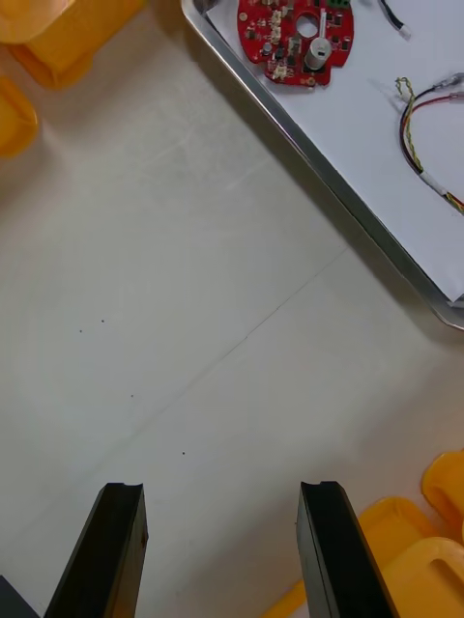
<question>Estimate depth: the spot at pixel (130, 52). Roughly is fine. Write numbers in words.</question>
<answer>thirty centimetres</answer>
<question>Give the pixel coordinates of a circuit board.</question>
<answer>(295, 34)</answer>
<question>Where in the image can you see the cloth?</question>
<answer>cloth not found</answer>
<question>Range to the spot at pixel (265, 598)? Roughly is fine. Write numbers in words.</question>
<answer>thirty-one centimetres</answer>
